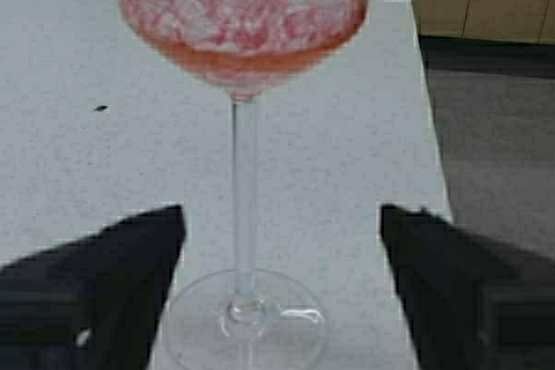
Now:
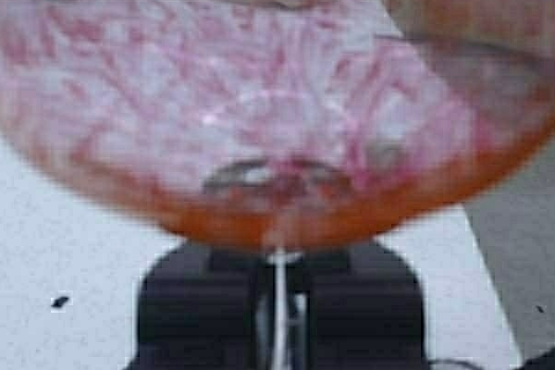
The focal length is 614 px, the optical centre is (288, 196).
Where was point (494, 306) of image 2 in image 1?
[420, 103]
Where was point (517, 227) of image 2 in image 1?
[544, 188]
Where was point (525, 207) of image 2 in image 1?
[554, 171]
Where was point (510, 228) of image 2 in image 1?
[537, 189]
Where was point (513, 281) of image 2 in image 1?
[537, 236]
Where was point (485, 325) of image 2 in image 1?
[409, 110]
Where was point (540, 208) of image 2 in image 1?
out of view
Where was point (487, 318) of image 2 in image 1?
[412, 107]
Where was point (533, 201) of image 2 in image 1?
out of view
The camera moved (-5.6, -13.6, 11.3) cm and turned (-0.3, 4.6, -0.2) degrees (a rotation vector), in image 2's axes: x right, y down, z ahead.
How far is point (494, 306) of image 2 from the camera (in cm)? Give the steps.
Same point in image 1: (420, 103)
Lens distortion: small
Without the rotation = (420, 103) rotated by (0.3, -4.6, 0.2) degrees = (370, 101)
Parallax in y = 101 - 306 = -205 px
Pixels from centre = 101 - 196 = -95 px
Depth = (focal length × move down - pixels from centre × move ahead) / parallax = (614 × (-13.6) - (-95) × 11.3) / (-205) = (-8350.4 - (-1073.5)) / (-205) = -7276.9 / (-205) = 35.5 cm
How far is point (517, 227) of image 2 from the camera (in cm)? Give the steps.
Same point in image 1: (544, 188)
Lens distortion: small
Without the rotation = (544, 188) rotated by (0.3, -4.6, 0.2) degrees = (488, 186)
Parallax in y = 186 - 227 = -41 px
Pixels from centre = 186 - 196 = -10 px
Depth = (focal length × move down - pixels from centre × move ahead) / parallax = (614 × (-13.6) - (-10) × 11.3) / (-41) = (-8350.4 - (-113)) / (-41) = -8237.4 / (-41) = 200.9 cm
